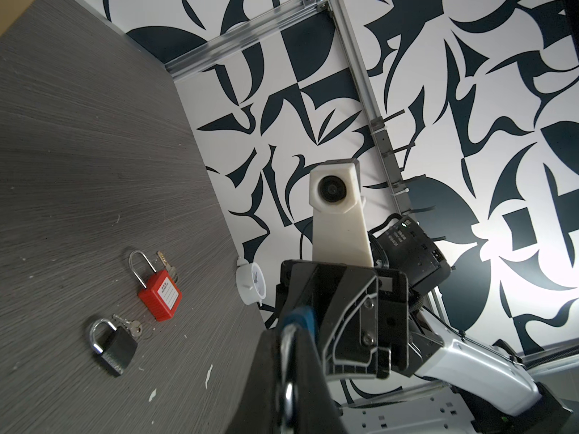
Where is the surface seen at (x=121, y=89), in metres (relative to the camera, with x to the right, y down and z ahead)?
(-0.272, -0.194, 0.377)

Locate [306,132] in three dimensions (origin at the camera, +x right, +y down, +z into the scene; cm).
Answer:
(4.6, -21.3, 64.5)

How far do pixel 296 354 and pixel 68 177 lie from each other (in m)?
0.297

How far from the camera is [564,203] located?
624mm

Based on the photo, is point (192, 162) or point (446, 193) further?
point (446, 193)

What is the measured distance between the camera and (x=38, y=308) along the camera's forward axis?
0.190m

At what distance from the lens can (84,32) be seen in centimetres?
33.5

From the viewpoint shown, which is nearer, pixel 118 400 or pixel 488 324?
pixel 118 400

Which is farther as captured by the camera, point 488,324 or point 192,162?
point 488,324

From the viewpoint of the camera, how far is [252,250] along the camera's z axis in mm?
700

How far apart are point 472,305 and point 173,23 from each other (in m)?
0.979

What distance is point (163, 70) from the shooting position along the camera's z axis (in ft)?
1.802

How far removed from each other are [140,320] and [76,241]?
107mm

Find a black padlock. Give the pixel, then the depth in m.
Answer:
[112, 347], 0.227 m

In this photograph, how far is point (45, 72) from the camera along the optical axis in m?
0.254

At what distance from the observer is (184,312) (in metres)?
0.358

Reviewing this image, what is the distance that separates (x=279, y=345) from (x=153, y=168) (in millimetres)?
397

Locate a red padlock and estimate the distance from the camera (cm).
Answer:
(159, 297), 29.2 cm

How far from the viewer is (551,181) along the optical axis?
61.9 cm
